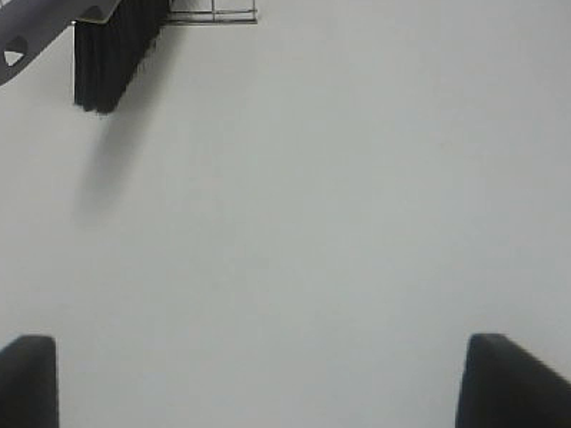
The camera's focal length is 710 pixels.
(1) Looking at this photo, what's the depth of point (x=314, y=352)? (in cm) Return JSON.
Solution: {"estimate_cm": 40.3}
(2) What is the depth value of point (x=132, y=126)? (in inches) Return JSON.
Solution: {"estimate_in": 20.8}
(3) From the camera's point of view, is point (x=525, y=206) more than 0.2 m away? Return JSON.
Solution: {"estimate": true}
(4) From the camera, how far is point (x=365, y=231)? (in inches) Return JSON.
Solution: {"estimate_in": 18.2}
